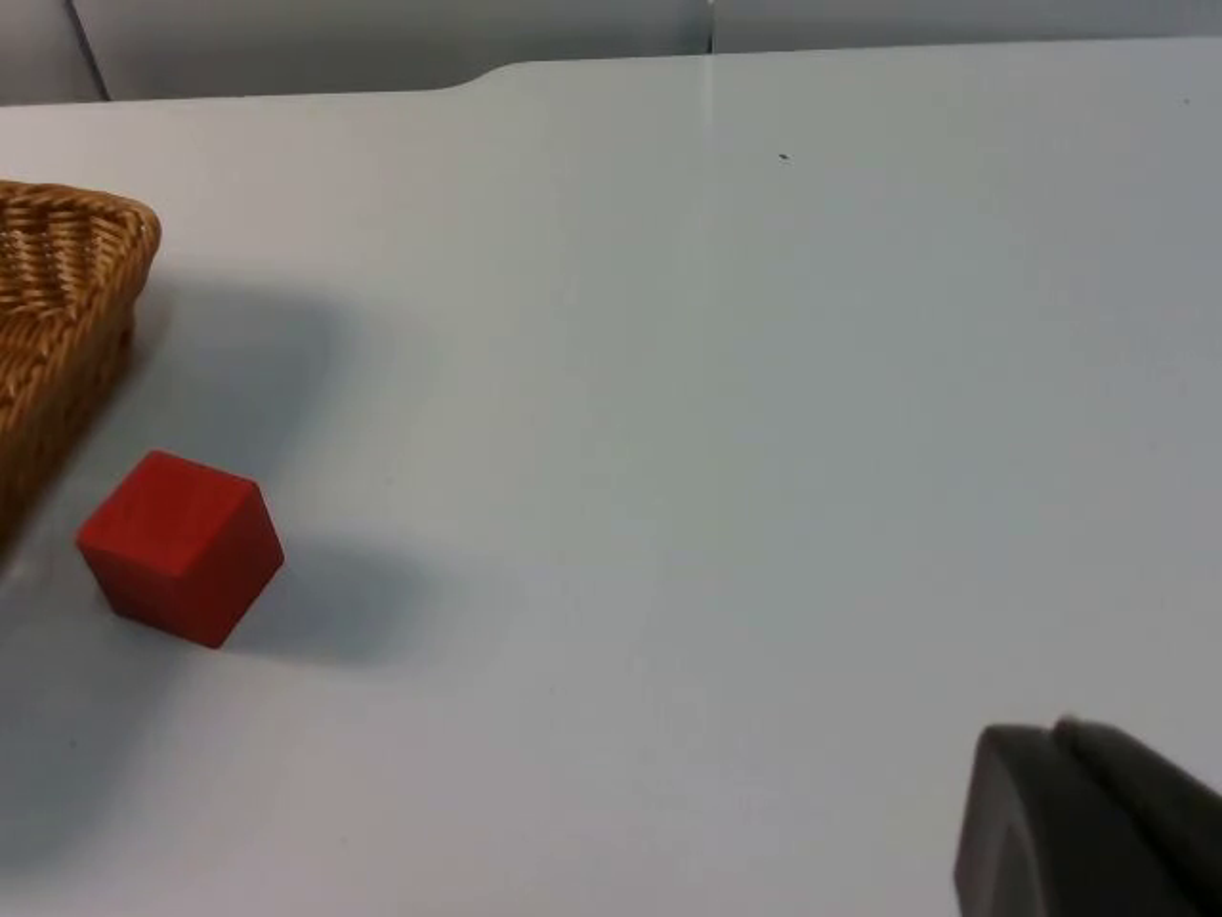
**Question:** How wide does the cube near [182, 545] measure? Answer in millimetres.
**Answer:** 68 millimetres, roughly.

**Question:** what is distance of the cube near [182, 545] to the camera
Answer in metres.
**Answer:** The camera is 0.429 metres from the cube near [182, 545].

